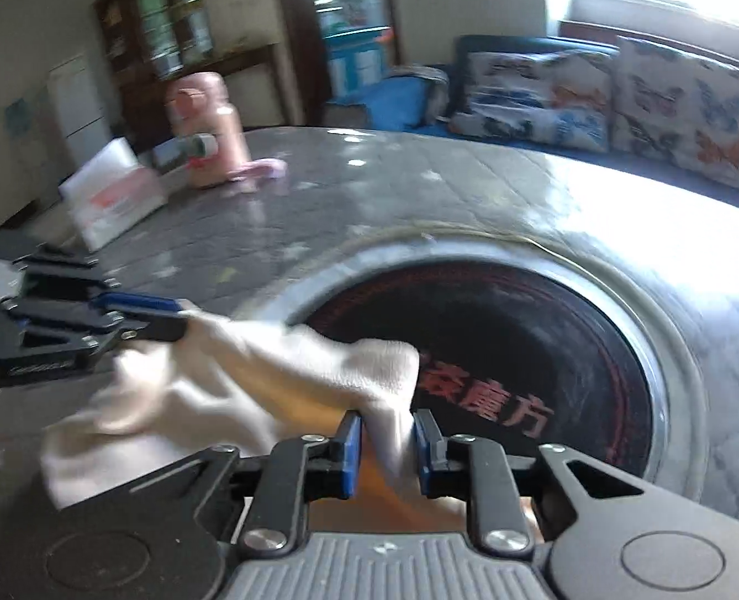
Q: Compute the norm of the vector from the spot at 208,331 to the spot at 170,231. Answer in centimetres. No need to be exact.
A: 29 centimetres
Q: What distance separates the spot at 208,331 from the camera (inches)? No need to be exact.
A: 8 inches
